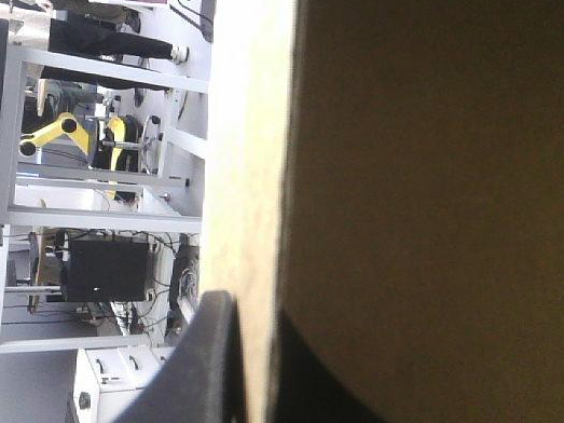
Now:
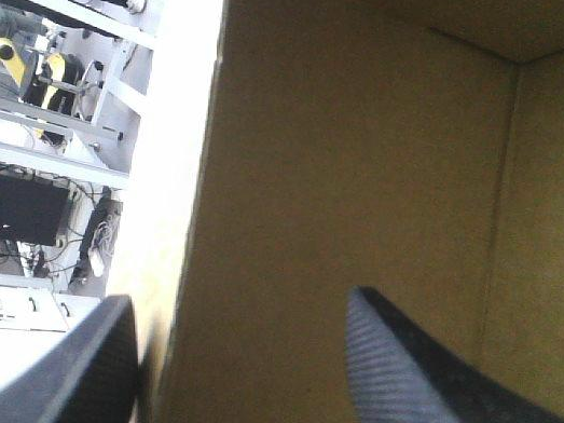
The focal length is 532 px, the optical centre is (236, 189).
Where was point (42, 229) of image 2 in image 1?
[130, 285]
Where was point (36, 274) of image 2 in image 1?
[132, 332]
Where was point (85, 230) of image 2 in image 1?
[171, 280]
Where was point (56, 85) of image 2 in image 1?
[120, 146]
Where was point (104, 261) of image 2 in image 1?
[193, 307]
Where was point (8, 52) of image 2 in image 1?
[71, 125]
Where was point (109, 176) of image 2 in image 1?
[183, 223]
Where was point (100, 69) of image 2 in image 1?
[158, 123]
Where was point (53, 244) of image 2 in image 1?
[143, 299]
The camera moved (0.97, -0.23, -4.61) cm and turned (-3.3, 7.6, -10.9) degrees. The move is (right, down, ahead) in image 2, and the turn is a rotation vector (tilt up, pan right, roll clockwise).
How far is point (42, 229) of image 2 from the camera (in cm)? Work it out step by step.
Match in image 1: (130, 285)
Lens distortion: small
Corrected for the turn = (130, 285) rotated by (3.3, -7.6, 10.9) degrees = (42, 228)
Shift in y = 228 - 229 = -1 px, too small to triangulate
Depth: about 299.4 cm
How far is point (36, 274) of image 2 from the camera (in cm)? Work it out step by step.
Match in image 1: (132, 332)
Lens distortion: small
Corrected for the turn = (132, 332) rotated by (3.3, -7.6, 10.9) degrees = (35, 275)
Shift in x = 35 - 36 = -1 px, too small to triangulate
Depth: about 319.3 cm
